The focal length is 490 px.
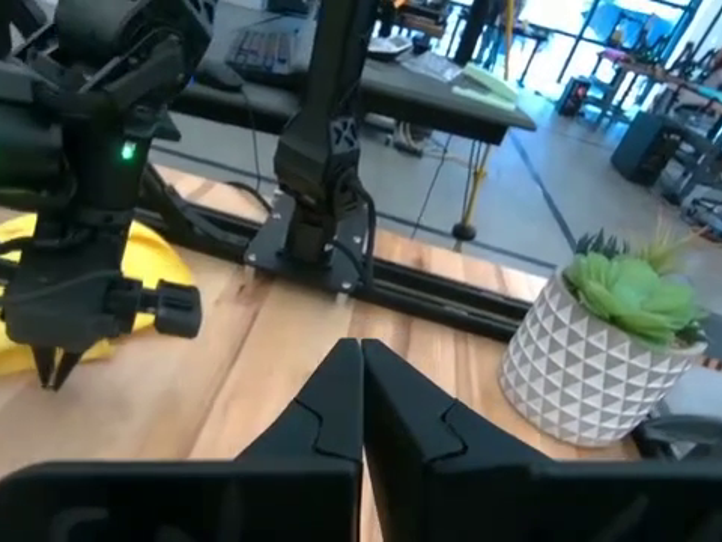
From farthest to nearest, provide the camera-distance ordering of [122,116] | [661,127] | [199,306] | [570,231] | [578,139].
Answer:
[578,139] > [661,127] > [570,231] > [199,306] > [122,116]

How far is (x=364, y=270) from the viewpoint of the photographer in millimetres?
551

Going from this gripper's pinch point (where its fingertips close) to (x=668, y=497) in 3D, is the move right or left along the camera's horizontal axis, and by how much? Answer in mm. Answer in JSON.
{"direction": "right", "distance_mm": 22}

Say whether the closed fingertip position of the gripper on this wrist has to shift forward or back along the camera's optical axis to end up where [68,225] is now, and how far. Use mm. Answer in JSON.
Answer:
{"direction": "forward", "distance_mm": 166}

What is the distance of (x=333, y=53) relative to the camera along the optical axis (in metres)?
0.421

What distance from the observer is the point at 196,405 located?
376mm

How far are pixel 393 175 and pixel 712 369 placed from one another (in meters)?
1.975

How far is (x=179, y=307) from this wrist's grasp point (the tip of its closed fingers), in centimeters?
25.4

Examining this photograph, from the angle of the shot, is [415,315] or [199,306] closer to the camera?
[199,306]

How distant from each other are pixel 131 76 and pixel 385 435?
0.253m

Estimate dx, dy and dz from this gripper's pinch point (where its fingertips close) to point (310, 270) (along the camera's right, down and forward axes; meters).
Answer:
(-0.057, -0.020, 0.422)

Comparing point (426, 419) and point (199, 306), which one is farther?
point (199, 306)

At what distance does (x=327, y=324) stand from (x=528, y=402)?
0.205 m

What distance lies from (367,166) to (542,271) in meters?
1.290

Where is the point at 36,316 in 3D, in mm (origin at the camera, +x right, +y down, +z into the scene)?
(-185, 26, 262)

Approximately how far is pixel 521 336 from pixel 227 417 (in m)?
0.282

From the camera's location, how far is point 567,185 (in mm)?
4159

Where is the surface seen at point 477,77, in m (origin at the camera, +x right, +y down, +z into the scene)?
(0.232, -0.389, 1.005)

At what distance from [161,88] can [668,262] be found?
43.0 centimetres

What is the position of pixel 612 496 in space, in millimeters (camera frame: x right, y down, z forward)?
(19, 17, 38)

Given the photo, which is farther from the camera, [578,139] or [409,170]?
[578,139]

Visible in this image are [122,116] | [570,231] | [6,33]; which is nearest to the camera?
[122,116]

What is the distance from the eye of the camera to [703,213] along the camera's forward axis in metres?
4.156

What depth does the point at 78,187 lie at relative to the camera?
0.266 metres

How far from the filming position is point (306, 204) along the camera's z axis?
50.6 cm

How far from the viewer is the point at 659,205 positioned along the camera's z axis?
14.268 feet

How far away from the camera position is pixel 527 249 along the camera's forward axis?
293.2cm
